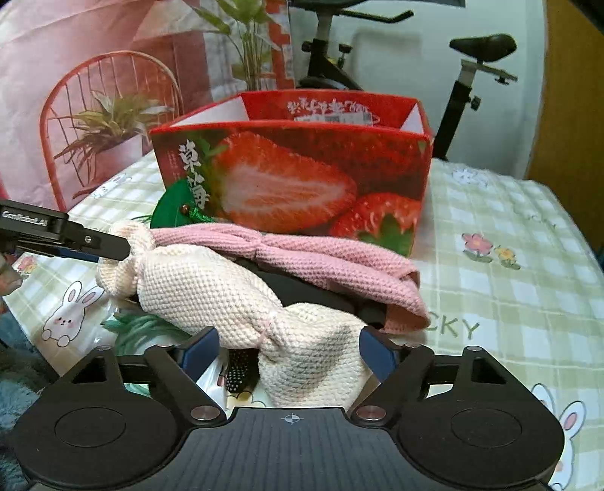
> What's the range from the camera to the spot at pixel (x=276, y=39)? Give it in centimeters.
79.0 cm.
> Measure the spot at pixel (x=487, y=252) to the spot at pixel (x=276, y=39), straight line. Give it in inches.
39.4 in.
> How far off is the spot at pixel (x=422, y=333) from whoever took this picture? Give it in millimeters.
203 mm.
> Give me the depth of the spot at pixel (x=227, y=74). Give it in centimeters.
73.9 cm.
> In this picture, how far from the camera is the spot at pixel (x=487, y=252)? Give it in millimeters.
266 mm.
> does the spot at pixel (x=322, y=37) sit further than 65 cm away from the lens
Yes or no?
Yes.
